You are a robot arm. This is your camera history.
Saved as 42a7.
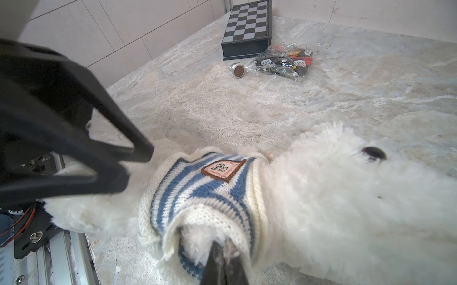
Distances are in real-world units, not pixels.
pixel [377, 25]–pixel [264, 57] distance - 31 cm
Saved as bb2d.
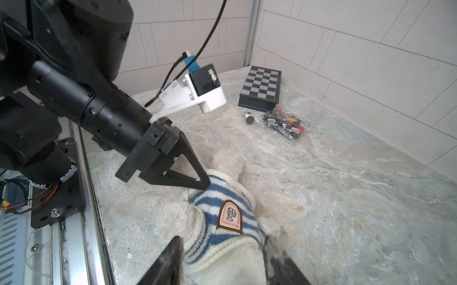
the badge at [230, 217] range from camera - 19 cm
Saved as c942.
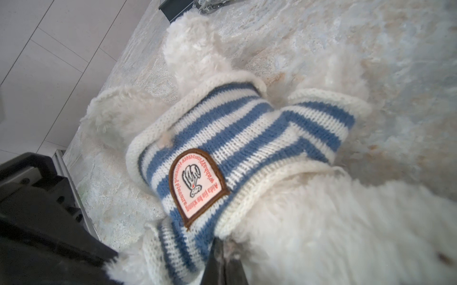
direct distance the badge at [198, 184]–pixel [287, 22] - 24 cm
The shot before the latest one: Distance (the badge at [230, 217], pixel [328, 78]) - 61 cm
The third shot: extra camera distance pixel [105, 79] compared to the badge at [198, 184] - 49 cm
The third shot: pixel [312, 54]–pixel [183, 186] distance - 20 cm
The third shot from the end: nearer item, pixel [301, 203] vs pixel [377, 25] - pixel [301, 203]
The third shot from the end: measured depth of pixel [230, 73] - 40 cm
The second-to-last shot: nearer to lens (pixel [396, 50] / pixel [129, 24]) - pixel [129, 24]
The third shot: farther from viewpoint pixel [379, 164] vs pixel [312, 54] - pixel [312, 54]
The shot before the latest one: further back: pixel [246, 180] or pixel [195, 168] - pixel [246, 180]
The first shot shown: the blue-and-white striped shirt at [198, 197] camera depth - 10 cm
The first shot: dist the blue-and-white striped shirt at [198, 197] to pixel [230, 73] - 37 cm
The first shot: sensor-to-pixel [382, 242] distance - 9 cm
